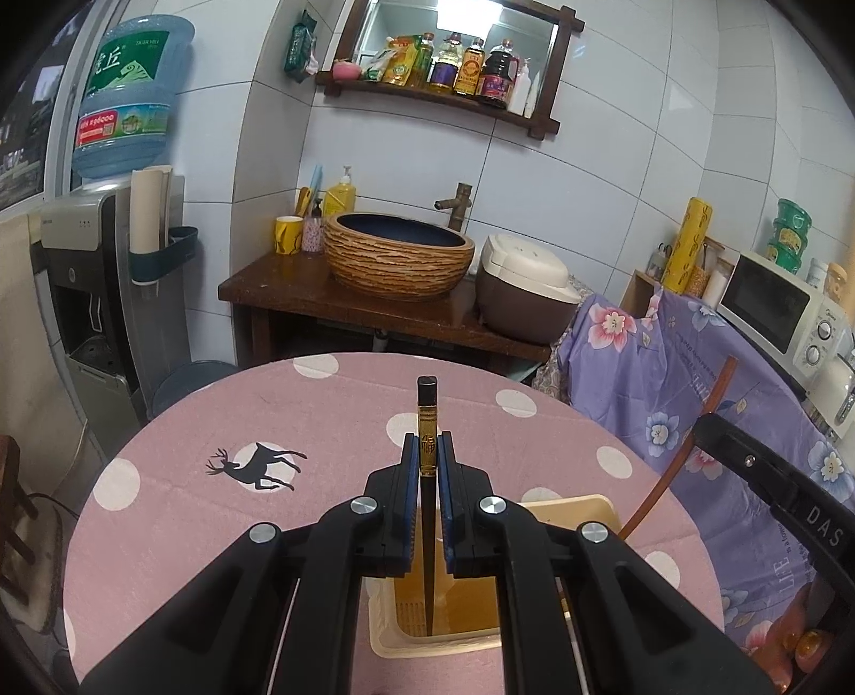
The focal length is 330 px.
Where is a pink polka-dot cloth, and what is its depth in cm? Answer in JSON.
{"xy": [321, 417], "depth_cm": 38.9}
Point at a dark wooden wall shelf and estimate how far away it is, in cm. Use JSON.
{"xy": [449, 100], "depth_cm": 72.9}
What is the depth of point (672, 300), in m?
0.855
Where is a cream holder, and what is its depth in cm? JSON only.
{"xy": [567, 508], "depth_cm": 18.5}
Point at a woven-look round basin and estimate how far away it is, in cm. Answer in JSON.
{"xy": [398, 262], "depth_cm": 65.2}
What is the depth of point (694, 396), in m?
0.696
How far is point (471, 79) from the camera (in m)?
0.684
